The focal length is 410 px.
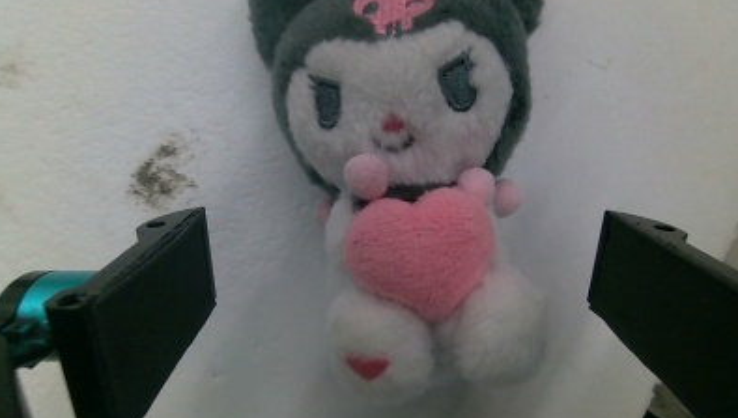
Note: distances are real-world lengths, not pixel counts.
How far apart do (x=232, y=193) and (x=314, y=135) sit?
5.8 cm

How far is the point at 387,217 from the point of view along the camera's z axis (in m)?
0.080

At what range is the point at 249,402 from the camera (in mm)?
129

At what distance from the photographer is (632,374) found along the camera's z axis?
4.93 inches

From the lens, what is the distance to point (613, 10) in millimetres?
137

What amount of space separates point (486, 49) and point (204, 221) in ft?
0.239

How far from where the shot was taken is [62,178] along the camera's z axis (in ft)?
0.460

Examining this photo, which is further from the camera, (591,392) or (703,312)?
(591,392)

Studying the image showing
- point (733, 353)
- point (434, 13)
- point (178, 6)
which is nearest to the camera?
point (733, 353)

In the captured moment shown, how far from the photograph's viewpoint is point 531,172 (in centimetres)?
13.3

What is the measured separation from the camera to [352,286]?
0.276ft

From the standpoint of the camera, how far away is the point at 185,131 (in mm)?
140

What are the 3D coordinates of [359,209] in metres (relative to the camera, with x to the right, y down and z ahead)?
(-0.002, 0.000, 0.088)

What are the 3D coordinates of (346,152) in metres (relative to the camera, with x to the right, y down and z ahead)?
(-0.005, -0.012, 0.089)

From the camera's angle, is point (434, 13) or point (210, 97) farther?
point (210, 97)

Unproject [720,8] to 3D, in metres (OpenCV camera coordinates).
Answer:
(0.117, -0.067, 0.136)

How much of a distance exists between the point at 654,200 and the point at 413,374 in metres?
0.105

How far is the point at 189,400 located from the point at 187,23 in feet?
0.429

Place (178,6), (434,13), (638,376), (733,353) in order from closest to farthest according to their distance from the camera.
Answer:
(733,353) → (434,13) → (638,376) → (178,6)

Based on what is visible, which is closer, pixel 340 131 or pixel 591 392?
pixel 340 131

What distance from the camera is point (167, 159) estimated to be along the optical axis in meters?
0.139

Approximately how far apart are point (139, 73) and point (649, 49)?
0.580 feet
